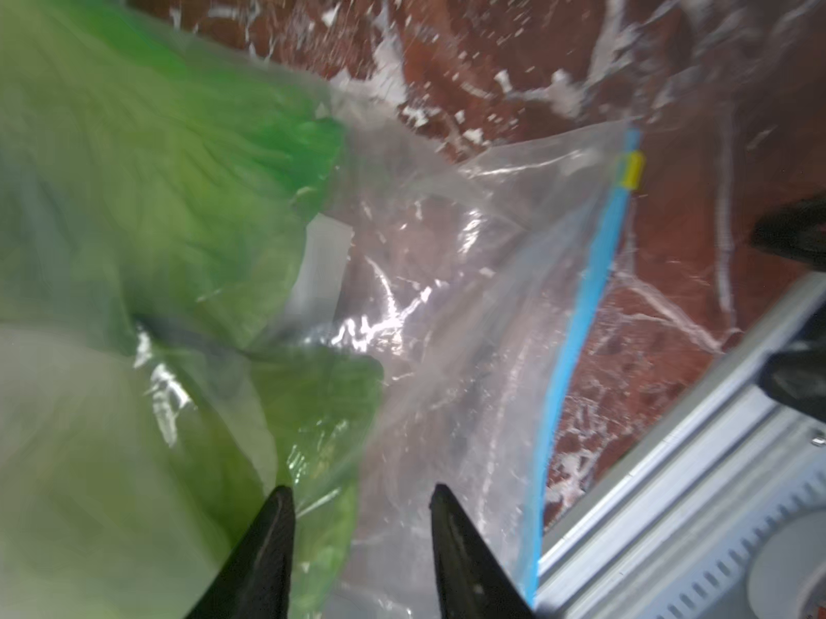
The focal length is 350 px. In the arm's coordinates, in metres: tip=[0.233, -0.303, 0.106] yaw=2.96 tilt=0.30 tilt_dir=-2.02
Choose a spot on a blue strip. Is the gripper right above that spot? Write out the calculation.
Blue strip: at (609, 226)
Where the gripper would land: (350, 367)
Error right in the image ~ 0.144 m
Error up in the image ~ 0.072 m
Image right, in the arm's axes = (cos(yaw), sin(yaw)) = (cos(2.96), sin(2.96)) = (-0.984, 0.181)
Image up, in the arm's axes = (-sin(yaw), cos(yaw)) = (-0.181, -0.984)
Move = error right * image right + error up * image up = 0.144 * (-0.984, 0.181) + 0.072 * (-0.181, -0.984) = (-0.155, -0.045) m
New position = tip + move = (0.233, -0.303) + (-0.155, -0.045) = (0.078, -0.348) m
Length of the move = sqrt((-0.155)**2 + (-0.045)**2) = 0.161 m
Lined up (within 0.02 m)? 0.161 >= 0.02, so no
